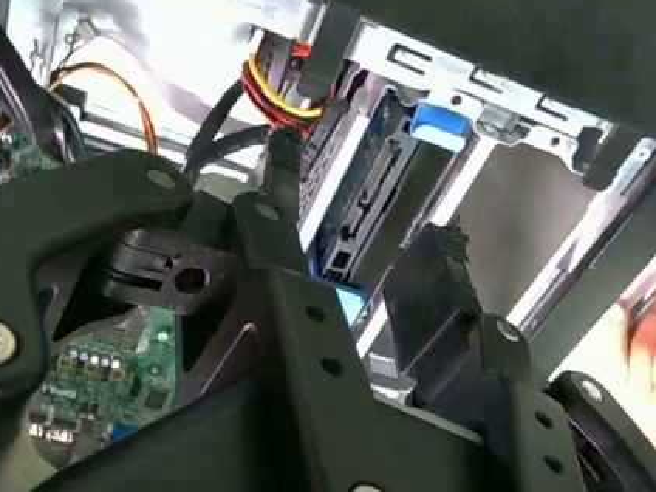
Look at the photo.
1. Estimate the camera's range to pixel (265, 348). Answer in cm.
Approximately 8.5 cm.
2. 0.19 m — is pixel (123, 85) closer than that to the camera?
No.
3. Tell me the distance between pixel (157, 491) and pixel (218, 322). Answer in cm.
About 5.2 cm, straight-line.
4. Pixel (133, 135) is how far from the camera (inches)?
13.7 in, roughly.
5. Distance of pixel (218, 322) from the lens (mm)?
Close to 111 mm.
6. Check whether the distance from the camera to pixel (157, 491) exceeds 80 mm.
No.
